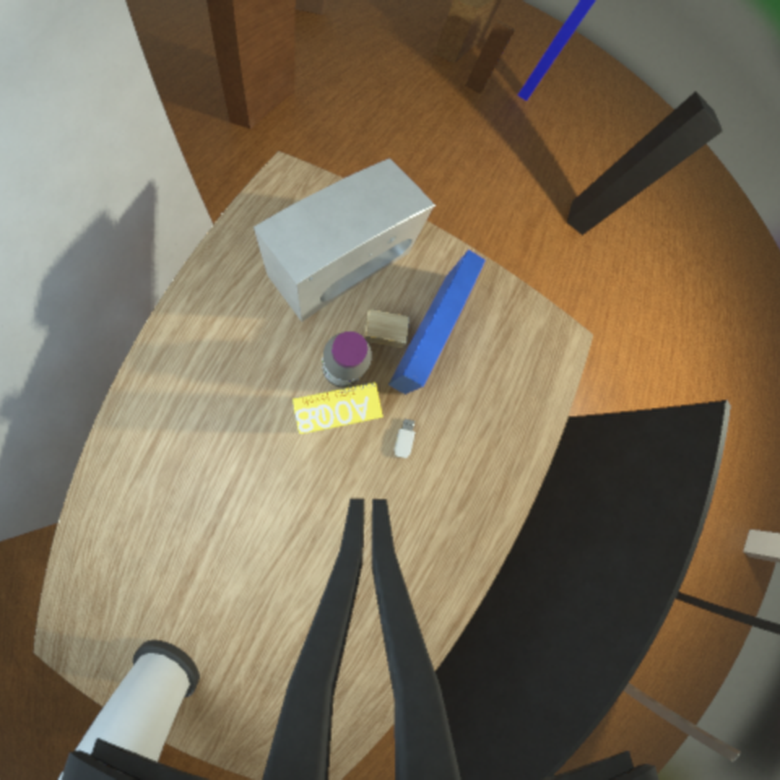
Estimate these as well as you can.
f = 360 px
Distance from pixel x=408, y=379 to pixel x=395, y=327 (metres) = 0.08
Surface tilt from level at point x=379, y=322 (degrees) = 0
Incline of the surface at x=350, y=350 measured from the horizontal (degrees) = 0
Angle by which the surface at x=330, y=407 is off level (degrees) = 0
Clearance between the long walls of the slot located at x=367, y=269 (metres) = 0.04
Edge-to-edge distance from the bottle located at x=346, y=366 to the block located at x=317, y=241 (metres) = 0.05
